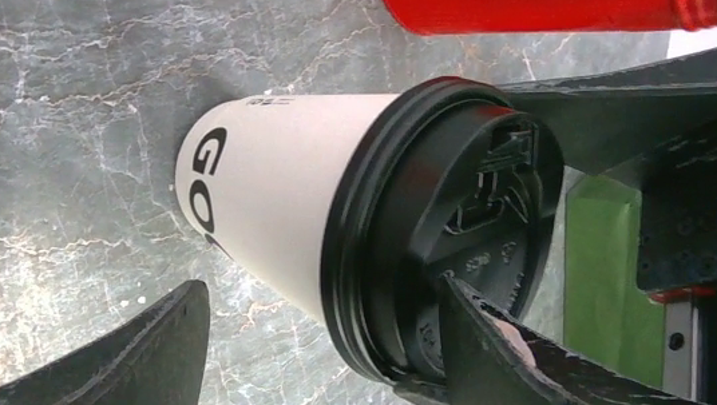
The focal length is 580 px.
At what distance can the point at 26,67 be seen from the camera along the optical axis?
0.568 ft

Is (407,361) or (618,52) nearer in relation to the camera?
(407,361)

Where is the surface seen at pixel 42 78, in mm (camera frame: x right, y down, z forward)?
(-100, -39, 177)

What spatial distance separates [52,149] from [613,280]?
1.633 ft

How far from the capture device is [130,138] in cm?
20.4

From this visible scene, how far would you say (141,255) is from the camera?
0.214 metres

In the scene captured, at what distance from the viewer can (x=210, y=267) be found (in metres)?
0.241

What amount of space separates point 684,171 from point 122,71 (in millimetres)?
192

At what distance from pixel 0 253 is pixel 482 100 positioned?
153mm

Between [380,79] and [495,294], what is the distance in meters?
0.164

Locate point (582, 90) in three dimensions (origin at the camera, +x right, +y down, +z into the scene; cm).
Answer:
(6.4, -3.2, 17.1)

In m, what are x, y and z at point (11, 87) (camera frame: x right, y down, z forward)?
(-0.106, -0.035, 0.171)

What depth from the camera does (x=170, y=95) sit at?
0.213m

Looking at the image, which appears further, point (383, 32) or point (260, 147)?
point (383, 32)

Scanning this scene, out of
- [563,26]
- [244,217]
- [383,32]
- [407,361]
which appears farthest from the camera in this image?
[383,32]

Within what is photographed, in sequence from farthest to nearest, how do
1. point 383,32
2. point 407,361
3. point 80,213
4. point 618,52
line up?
point 618,52, point 383,32, point 80,213, point 407,361

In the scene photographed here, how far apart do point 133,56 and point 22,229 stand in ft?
0.228

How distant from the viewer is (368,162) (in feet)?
0.462

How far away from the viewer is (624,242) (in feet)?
1.712

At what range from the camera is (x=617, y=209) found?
516 mm

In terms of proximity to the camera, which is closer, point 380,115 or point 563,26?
point 380,115

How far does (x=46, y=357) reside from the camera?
19.1cm

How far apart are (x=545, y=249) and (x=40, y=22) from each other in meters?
0.173
